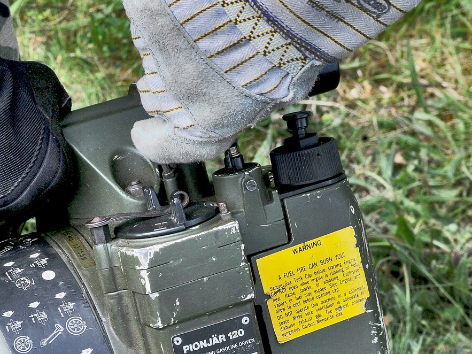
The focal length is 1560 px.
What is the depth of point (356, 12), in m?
0.962
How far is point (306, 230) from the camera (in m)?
1.071
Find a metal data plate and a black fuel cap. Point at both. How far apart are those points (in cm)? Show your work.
Metal data plate: pixel (48, 330), depth ≈ 102.6 cm
Black fuel cap: pixel (304, 156), depth ≈ 107.8 cm
Offset in the image plane ≈ 21.1 cm
Depth offset = 107.8 − 102.6 = 5.2 cm
Distance = √(offset in the image plane² + depth offset²) = √(21.1² + 5.2²) = 21.7 cm
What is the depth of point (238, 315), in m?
1.033
